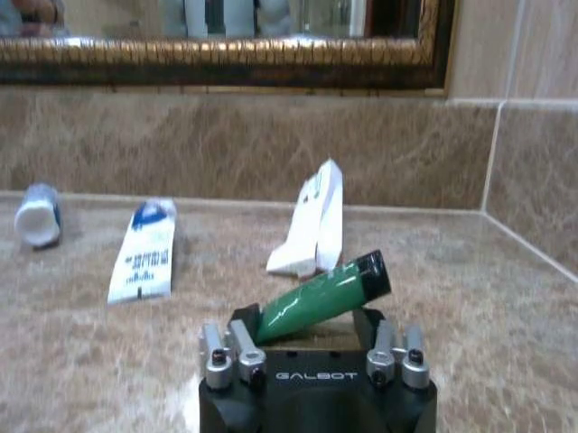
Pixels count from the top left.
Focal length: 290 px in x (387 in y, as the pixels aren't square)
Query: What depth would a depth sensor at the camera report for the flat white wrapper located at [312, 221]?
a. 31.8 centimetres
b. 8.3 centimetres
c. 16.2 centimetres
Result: a.
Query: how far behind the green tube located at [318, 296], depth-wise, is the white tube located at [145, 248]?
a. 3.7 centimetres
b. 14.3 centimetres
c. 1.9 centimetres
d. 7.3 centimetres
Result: d.
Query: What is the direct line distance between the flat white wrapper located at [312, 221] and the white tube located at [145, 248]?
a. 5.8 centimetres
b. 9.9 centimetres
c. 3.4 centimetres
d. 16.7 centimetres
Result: d.
